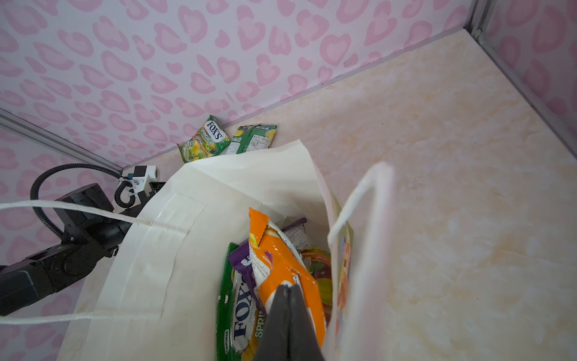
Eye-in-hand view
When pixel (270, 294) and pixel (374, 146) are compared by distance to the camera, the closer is pixel (270, 294).
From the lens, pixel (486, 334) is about 25 centimeters away.
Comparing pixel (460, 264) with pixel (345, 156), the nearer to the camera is pixel (460, 264).
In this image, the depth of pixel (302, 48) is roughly 48 centimeters.
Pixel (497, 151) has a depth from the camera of 32 centimeters.
